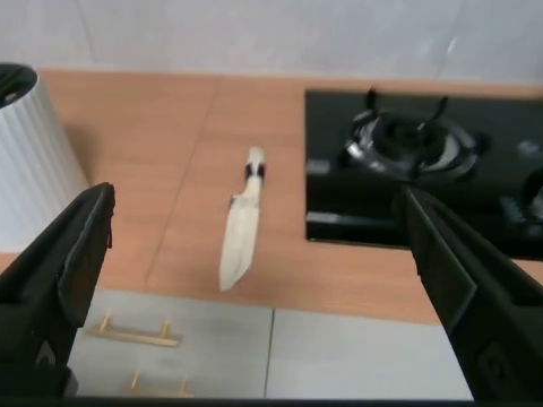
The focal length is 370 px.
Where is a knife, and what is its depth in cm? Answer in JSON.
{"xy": [242, 224], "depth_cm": 52.2}
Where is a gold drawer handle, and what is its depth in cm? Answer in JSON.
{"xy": [161, 339], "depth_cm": 43.1}
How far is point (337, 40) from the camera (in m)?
0.824
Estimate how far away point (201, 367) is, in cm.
40.9
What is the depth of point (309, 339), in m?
0.423
